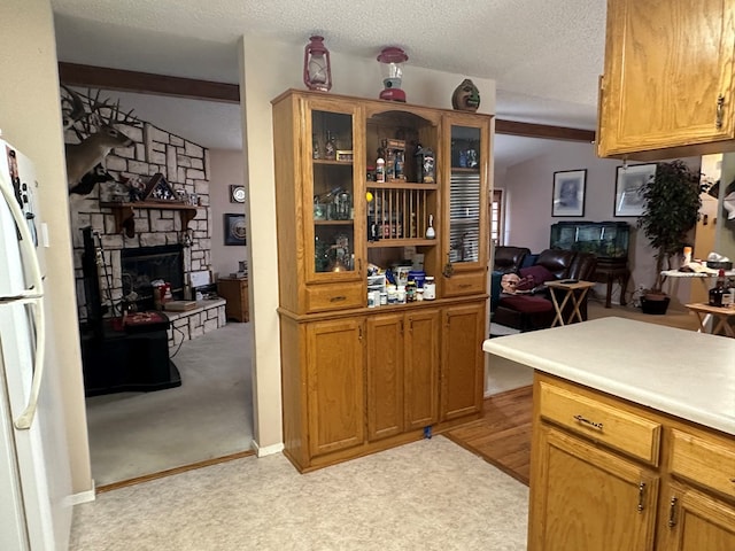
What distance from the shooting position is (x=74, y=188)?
14.2ft

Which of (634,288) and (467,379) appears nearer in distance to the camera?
(467,379)

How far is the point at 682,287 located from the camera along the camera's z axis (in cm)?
691

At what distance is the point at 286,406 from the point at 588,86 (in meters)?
3.37

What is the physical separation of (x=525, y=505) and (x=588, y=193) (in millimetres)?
6969

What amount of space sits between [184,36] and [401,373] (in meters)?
2.32

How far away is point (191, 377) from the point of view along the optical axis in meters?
4.30

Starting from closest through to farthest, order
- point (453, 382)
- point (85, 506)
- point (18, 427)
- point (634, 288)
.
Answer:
point (18, 427)
point (85, 506)
point (453, 382)
point (634, 288)

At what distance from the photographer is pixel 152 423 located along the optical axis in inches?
131

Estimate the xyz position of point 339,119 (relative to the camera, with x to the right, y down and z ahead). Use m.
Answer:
(-0.16, -0.87, 2.58)

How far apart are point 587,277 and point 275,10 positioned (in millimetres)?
6190

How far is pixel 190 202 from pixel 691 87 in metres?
5.49

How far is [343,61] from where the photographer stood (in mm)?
2896

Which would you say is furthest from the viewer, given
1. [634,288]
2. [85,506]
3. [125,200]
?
[634,288]

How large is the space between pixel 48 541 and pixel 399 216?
2.29m

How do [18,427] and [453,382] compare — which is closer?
[18,427]

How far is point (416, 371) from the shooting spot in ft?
9.64

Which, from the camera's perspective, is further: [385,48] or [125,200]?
[125,200]

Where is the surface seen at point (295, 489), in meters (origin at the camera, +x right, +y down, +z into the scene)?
(-0.38, 1.15, 2.48)

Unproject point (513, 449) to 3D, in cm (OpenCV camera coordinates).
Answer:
(91, 108, 288)

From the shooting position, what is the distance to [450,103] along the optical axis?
3322 mm

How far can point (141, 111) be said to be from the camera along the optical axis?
4.96 meters

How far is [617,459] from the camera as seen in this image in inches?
57.0
